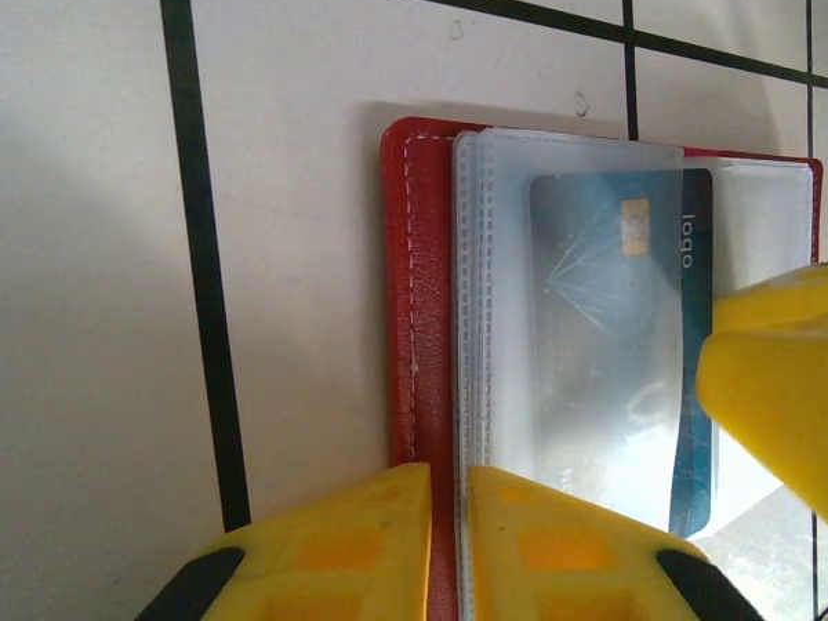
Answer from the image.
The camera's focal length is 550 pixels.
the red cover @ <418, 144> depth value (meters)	0.089
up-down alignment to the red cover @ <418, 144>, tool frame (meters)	up by 0.055
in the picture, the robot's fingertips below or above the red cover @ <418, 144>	below
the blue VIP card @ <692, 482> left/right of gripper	right
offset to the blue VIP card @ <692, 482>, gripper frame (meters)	right by 0.057, down by 0.022, forward by 0.024
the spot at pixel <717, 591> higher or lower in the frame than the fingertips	lower
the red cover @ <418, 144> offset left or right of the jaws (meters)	left by 0.005
